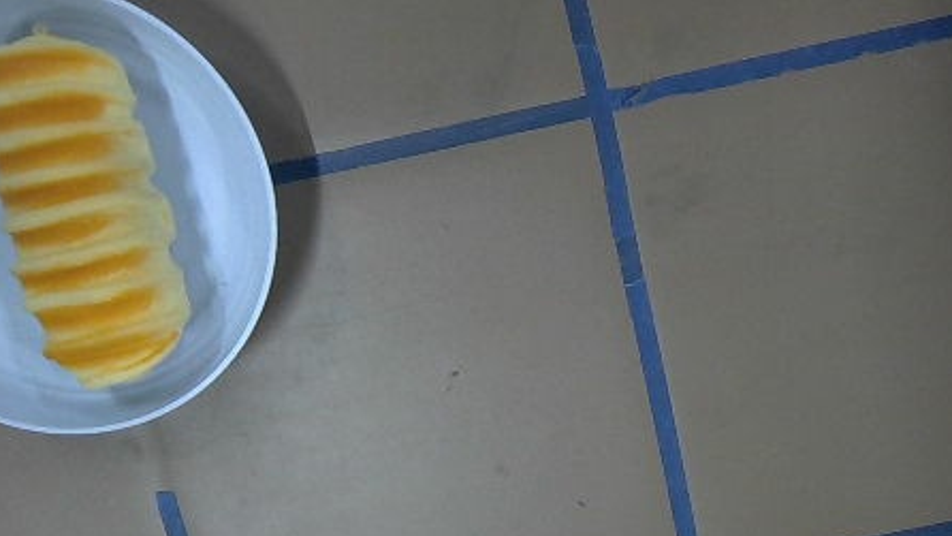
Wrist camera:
| longest side of the bread | 15.3 cm |
| the bread depth | 41.5 cm |
